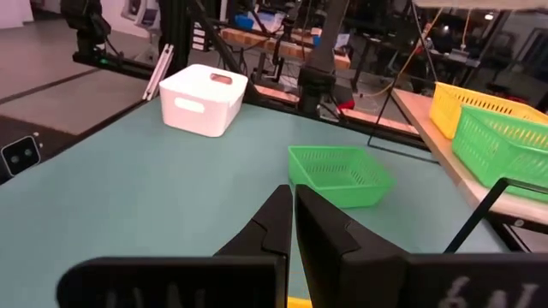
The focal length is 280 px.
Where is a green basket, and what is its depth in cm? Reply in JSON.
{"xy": [341, 172], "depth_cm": 52.8}
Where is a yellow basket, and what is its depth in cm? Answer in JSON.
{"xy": [449, 108], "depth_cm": 39.2}
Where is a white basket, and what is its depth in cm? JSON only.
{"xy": [197, 95], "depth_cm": 51.2}
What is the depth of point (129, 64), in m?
0.760
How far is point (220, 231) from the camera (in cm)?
35.8
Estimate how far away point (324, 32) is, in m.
0.658
